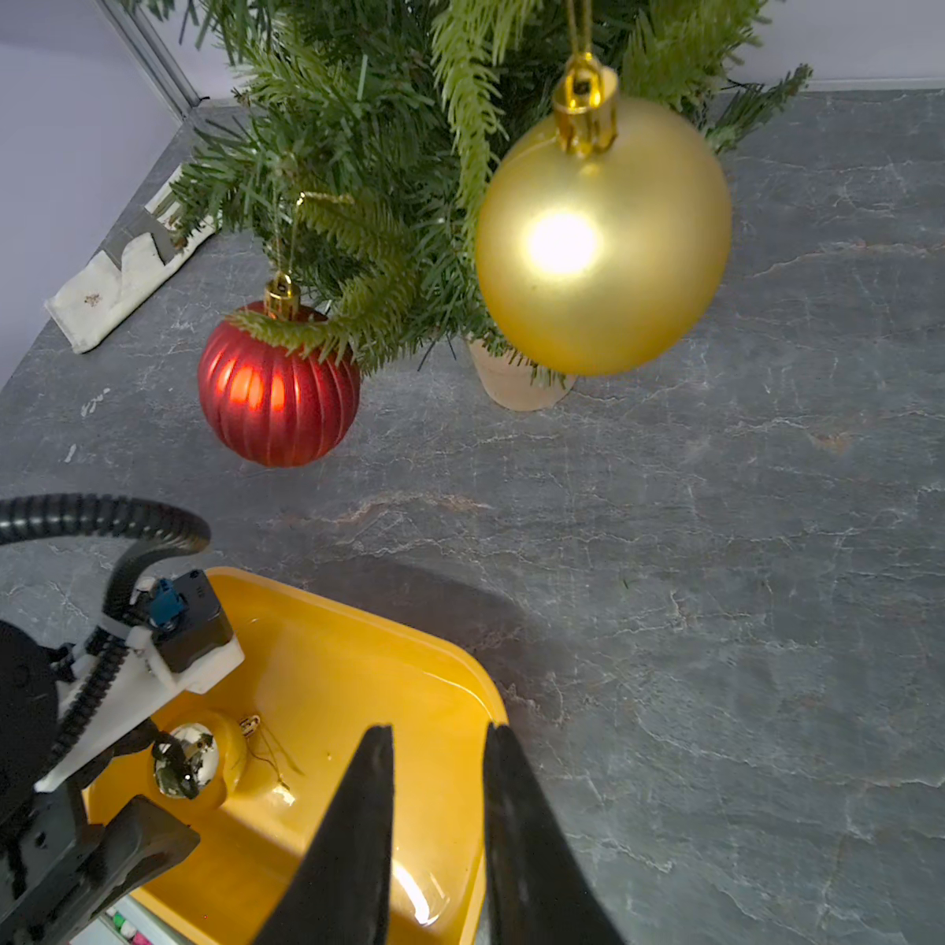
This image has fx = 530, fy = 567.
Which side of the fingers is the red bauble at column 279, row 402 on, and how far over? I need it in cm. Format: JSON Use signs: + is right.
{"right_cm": -5.3}

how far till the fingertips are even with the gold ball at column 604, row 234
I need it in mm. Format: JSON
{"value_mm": 53}

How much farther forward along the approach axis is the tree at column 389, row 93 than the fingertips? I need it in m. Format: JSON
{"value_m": 0.141}

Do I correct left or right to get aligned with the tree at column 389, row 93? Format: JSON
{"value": "left"}

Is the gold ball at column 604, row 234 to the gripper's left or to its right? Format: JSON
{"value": "right"}

